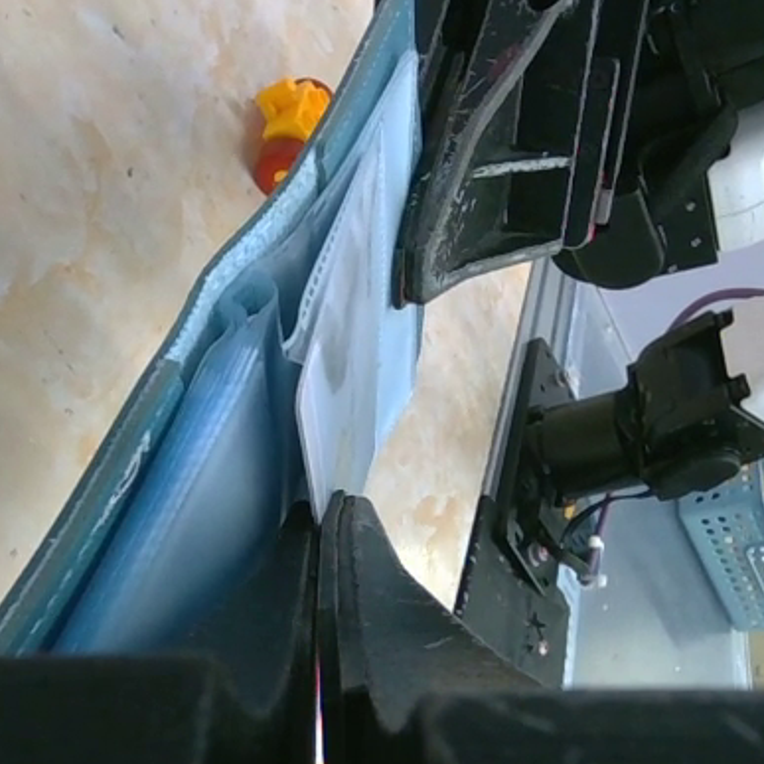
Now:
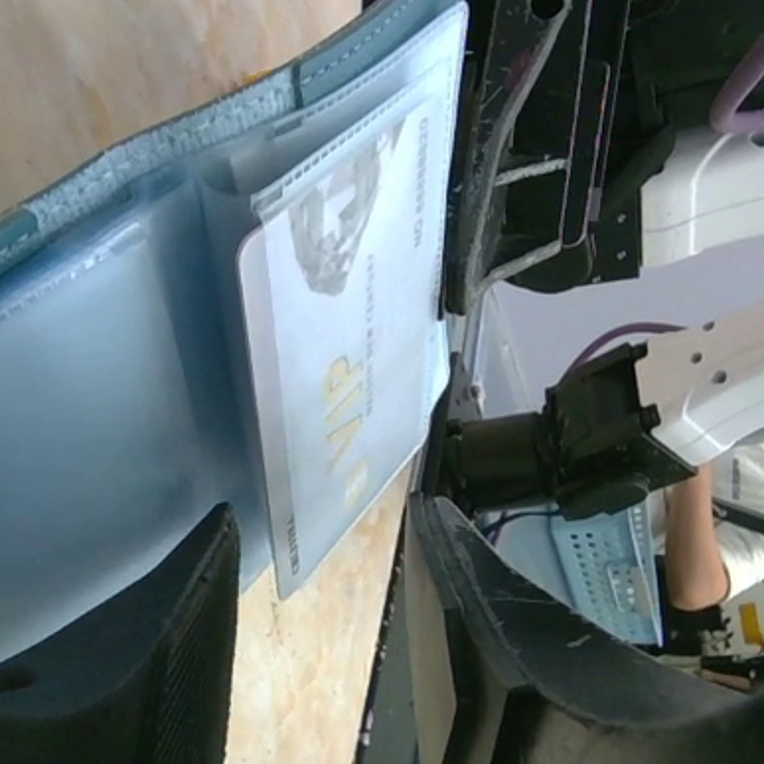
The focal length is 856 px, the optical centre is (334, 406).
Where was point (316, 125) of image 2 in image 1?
moved
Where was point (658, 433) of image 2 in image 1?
[748, 404]
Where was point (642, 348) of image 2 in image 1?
[727, 315]
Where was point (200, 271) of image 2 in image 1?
moved
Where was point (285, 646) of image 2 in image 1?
hidden
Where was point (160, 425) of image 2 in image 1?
moved
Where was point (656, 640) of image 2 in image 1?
out of view
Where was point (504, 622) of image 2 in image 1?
on the gripper
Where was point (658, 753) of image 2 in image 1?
on the gripper
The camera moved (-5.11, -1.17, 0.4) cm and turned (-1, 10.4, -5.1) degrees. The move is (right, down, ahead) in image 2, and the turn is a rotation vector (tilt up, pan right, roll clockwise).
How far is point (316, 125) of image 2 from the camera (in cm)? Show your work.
Same point in image 1: it moved, so can't triangulate
Estimated depth ≈ 12.8 cm
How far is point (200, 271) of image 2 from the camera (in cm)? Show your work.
Same point in image 1: it moved, so can't triangulate
Estimated depth ≈ 12.2 cm
